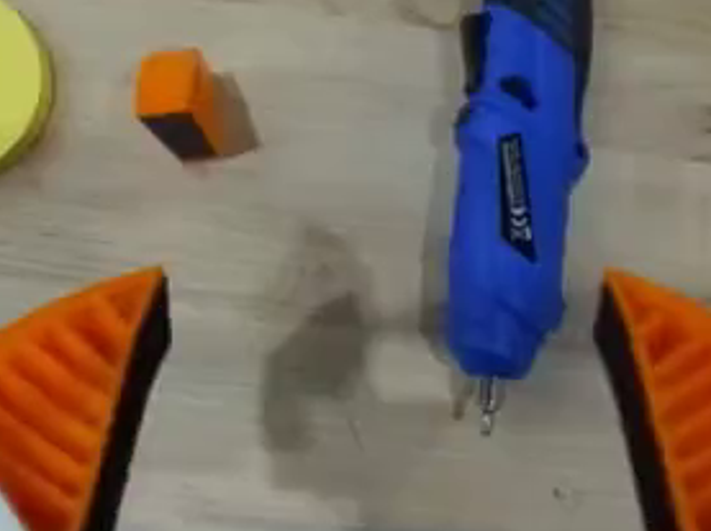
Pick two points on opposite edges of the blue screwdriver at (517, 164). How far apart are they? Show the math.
Physical size ≈ 5.2 cm
Edge pixels: (461, 162), (584, 167)
Size in pixels = sqrt((584 - 461)^2 + (167 - 162)^2) = 123 px
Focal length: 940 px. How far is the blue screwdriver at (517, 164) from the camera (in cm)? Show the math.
Depth = focal length * physical size / size in pixels = 940 * 5.2 / 123 = 39.7 cm
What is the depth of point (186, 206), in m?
0.418
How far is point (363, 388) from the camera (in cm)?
40.8
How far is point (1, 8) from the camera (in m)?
0.412
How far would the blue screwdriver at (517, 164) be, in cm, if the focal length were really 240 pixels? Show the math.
Depth = focal length * physical size / size in pixels = 240 * 5.2 / 123 = 10.1 cm
